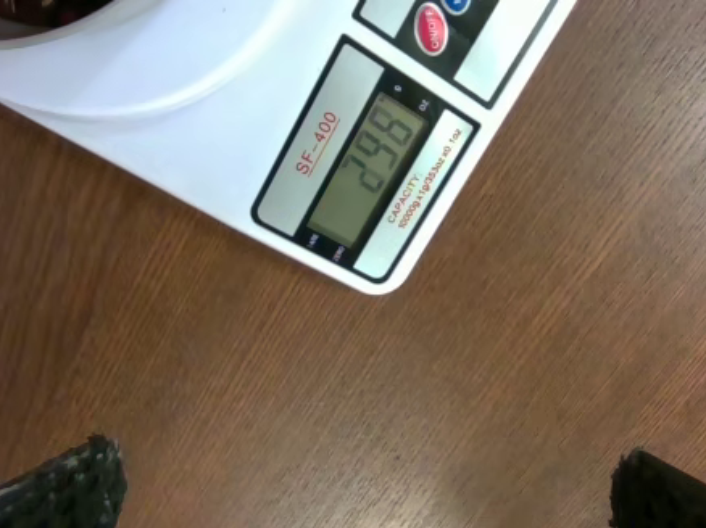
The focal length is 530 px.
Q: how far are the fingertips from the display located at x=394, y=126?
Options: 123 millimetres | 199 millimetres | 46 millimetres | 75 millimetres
123 millimetres
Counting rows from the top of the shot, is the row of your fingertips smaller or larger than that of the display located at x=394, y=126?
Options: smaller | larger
larger
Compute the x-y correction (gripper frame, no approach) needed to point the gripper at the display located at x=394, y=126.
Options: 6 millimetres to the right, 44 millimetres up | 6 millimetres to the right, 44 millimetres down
6 millimetres to the right, 44 millimetres up
